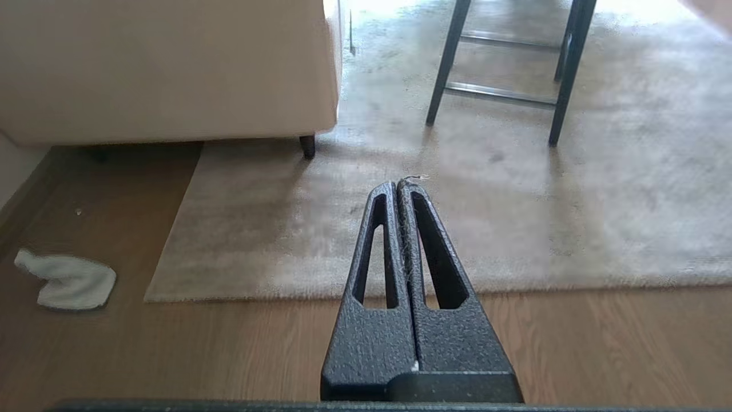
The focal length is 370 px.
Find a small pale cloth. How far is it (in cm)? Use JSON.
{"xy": [65, 280], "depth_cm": 82.7}
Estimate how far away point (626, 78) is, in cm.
130.8
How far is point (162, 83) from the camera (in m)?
0.828
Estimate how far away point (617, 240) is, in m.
0.881
